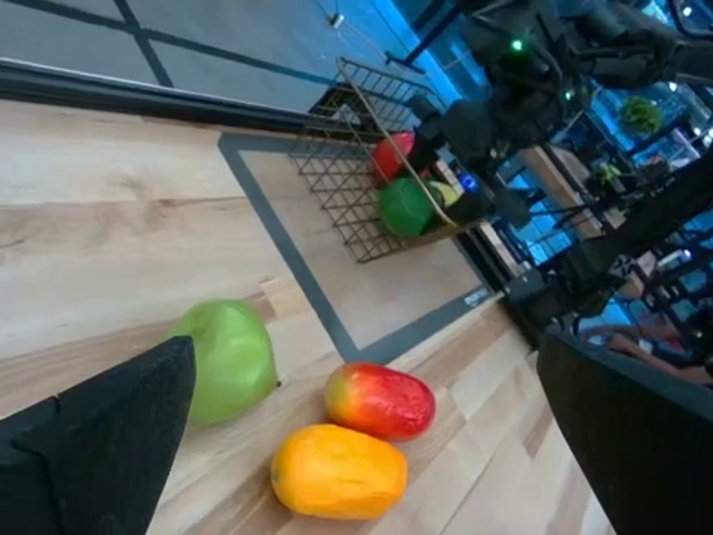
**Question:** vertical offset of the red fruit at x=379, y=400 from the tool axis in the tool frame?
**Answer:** 16.0 centimeters down

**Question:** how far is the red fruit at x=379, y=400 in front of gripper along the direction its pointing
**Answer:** around 21.3 centimeters

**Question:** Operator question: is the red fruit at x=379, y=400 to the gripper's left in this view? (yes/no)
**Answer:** no

